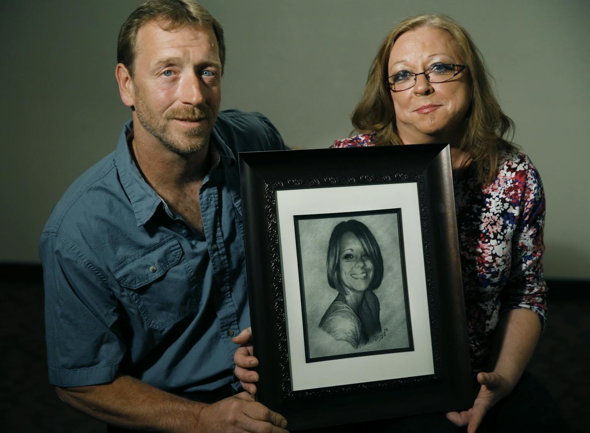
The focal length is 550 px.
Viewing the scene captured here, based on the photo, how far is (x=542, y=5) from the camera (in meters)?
3.00

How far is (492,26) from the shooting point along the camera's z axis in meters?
3.01

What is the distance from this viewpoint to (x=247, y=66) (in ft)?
10.3

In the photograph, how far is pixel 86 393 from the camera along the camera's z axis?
1.32 meters

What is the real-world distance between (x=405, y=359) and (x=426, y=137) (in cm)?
57

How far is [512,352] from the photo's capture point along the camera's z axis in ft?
4.42

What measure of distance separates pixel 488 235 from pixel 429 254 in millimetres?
304

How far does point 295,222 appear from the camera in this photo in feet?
3.63

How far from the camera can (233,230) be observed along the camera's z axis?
4.74 ft

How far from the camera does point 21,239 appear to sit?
375 cm

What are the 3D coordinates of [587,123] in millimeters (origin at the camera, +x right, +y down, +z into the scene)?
(1673, -534, 3123)

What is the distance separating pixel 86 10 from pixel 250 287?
2.79 meters

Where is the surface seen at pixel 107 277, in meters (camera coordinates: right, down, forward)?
(-0.45, 0.15, 1.31)

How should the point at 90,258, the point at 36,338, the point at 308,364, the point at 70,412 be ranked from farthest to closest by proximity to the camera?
the point at 36,338 → the point at 70,412 → the point at 90,258 → the point at 308,364

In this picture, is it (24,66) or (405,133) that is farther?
(24,66)

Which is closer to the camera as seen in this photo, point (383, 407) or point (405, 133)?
point (383, 407)

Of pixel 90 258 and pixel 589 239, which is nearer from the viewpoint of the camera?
pixel 90 258

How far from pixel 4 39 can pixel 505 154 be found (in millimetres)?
3189

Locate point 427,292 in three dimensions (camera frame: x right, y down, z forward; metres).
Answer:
(0.28, 0.16, 1.14)

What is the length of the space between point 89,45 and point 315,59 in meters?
1.36

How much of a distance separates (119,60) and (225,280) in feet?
2.05

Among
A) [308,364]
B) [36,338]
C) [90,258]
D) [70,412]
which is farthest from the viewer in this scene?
[36,338]

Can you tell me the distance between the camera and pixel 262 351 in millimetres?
1079
